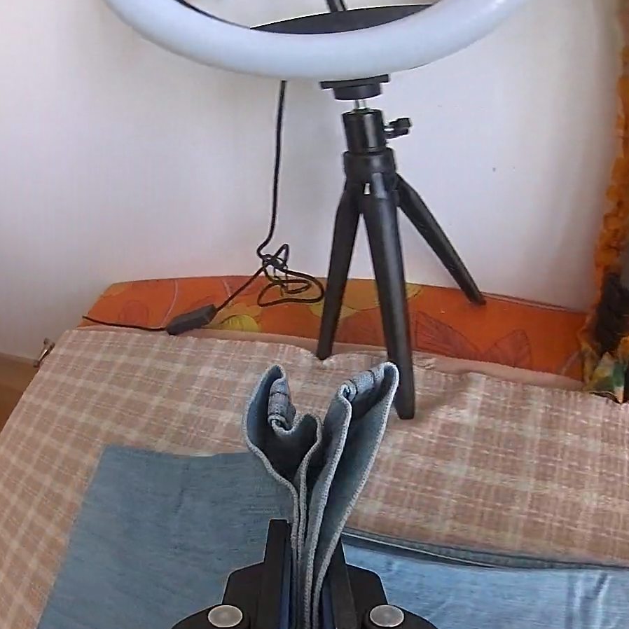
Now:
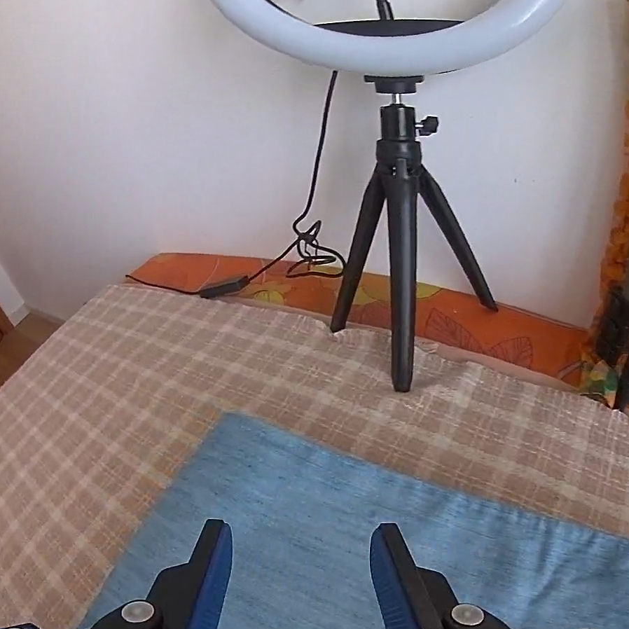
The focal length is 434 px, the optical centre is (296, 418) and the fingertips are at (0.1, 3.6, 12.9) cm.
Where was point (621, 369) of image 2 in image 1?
[627, 362]
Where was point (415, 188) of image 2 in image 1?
[394, 204]
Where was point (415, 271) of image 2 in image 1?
[404, 292]
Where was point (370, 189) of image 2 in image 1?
[342, 210]
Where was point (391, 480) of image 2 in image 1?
[417, 522]
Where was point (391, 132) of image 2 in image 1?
[359, 142]
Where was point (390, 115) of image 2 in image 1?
[355, 123]
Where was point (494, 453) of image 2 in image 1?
[513, 473]
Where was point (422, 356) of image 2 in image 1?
[420, 374]
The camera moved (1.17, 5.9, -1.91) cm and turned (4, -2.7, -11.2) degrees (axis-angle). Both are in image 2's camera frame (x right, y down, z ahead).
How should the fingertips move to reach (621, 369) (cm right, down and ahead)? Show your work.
Same point in image 1: (627, 362)
Lens distortion: too large to triangulate
Depth ~ 24.2 cm
Right of the camera ~ 23.0 cm
Down from the camera ~ -3.5 cm
Offset = (right, down, depth) - fingertips = (23.0, -3.5, 24.2) - (0.1, 3.6, 12.9) = (22.9, -7.1, 11.3) cm
Would the fingertips close on that exact spot? no
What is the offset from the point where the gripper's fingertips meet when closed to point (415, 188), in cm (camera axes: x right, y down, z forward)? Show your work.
Same point in image 1: (394, 204)
Lens distortion: too large to triangulate
Depth ~ 25.8 cm
Right of the camera ~ 8.1 cm
Down from the camera ~ -15.7 cm
Offset = (right, down, depth) - fingertips = (8.1, -15.7, 25.8) - (0.1, 3.6, 12.9) = (8.0, -19.3, 12.9) cm
Would the fingertips close on that exact spot? no
